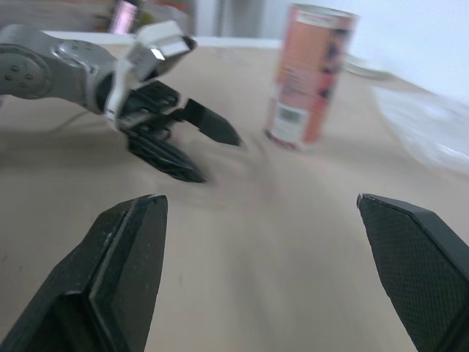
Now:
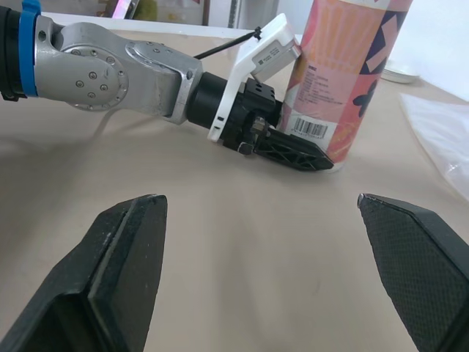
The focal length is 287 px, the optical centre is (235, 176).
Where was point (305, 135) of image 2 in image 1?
[288, 121]
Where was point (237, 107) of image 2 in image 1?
moved
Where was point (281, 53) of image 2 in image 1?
moved
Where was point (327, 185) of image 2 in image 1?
[306, 159]
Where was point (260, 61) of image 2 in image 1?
moved
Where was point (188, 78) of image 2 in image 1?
moved
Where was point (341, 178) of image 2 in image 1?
[317, 153]
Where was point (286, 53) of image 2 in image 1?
moved
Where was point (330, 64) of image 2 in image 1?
[300, 67]
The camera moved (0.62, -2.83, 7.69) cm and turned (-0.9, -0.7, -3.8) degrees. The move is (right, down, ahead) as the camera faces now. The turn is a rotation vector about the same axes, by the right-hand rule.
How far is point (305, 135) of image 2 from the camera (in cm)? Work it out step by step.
Same point in image 1: (288, 121)
Lens distortion: small
Without the rotation = (288, 121) rotated by (0.9, 0.7, 3.8) degrees = (296, 120)
Shift in y = 120 - 135 = -15 px
Pixels from centre = 120 - 176 = -56 px
Depth = (focal length × move down - pixels from centre × move ahead) / shift = (287 × (-2.83) - (-56) × 7.69) / (-15) = (-812.21 - (-430.64)) / (-15) = -381.57 / (-15) = 25.4 cm
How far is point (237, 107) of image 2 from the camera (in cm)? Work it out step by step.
Same point in image 1: it moved, so can't triangulate
Estimated depth ≈ 24.4 cm
